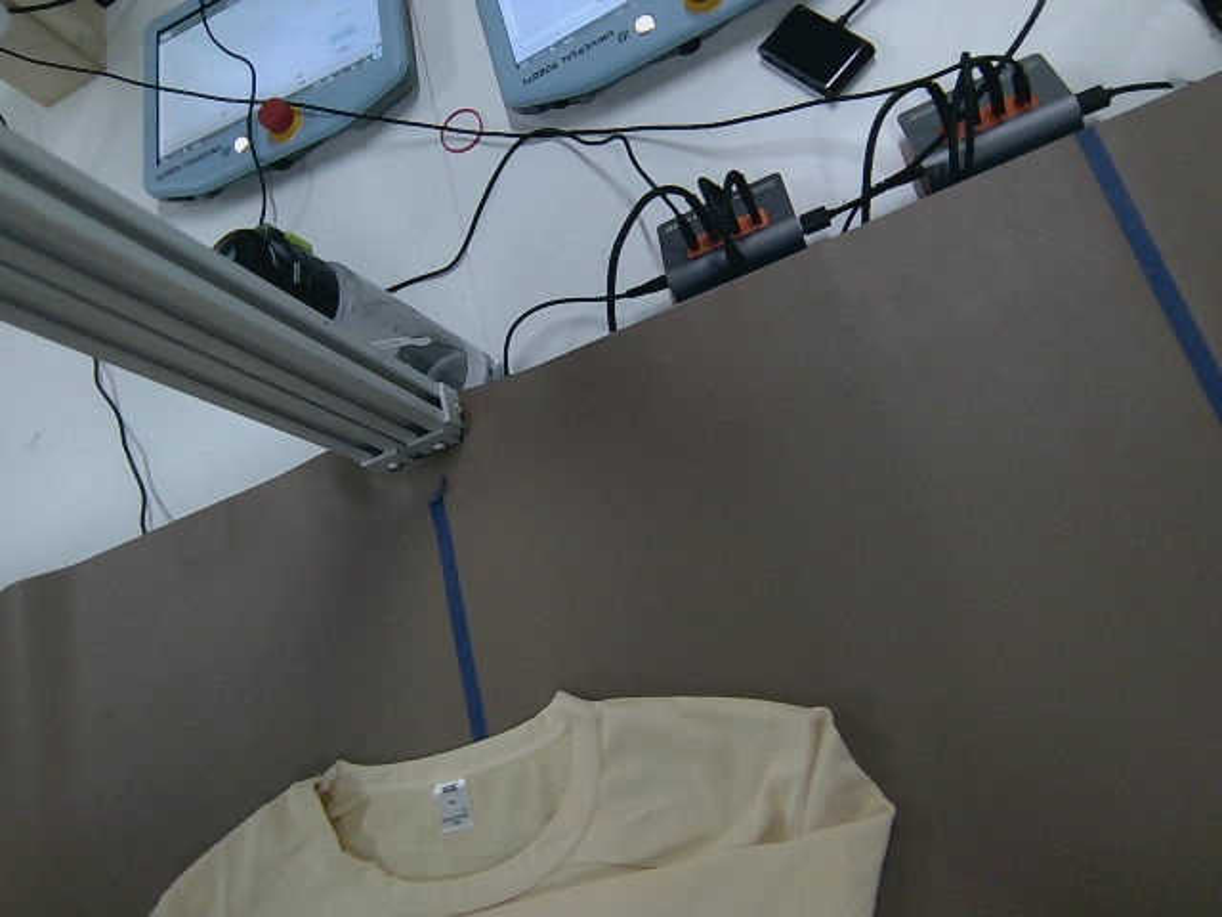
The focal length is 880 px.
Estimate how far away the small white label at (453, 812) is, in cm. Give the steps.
Real size ≈ 2.5 cm
Edges: (448, 783), (457, 829)
Size in pixels = √((457 − 448)² + (829 − 783)²) = 47 px
Distance from the camera = focal length × real size ÷ size in pixels = 880 × 2.5 ÷ 47 = 46.8 cm
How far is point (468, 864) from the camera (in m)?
0.474
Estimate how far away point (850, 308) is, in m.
0.473
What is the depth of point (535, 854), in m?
0.462
